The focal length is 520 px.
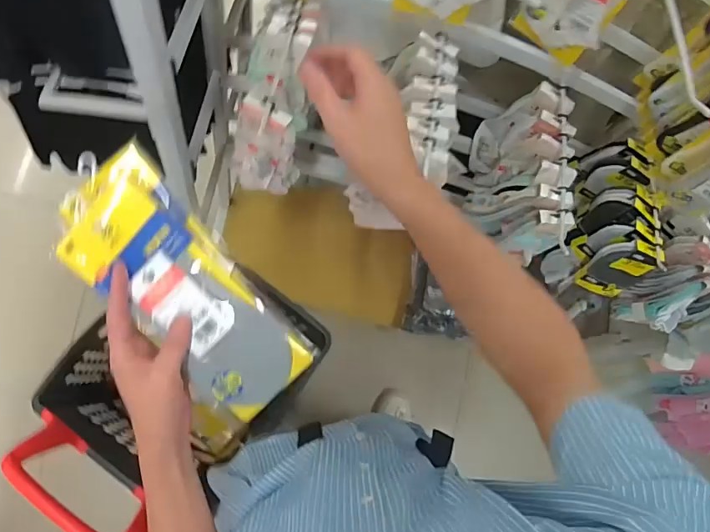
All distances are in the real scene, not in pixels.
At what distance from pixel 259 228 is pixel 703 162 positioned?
1215mm

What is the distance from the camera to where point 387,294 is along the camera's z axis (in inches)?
58.62

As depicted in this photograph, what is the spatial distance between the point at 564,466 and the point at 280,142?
0.45 meters

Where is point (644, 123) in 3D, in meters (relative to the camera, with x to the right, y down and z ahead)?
(0.408, -0.197, 0.608)

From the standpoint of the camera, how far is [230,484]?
58.4 cm

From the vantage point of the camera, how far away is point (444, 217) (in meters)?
0.40

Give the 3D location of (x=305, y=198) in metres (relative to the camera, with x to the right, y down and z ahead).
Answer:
(-0.140, -0.197, 1.495)

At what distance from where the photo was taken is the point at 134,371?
38.3 cm

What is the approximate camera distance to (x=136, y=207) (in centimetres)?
40.8

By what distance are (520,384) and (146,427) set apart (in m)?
0.33

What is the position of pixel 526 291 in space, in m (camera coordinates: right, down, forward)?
(0.143, 0.019, 0.408)

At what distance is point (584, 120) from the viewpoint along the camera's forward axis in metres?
0.91

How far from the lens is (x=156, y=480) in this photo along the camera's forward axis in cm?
39.1

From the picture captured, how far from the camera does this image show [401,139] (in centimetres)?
40.2

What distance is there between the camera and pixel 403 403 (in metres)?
1.50
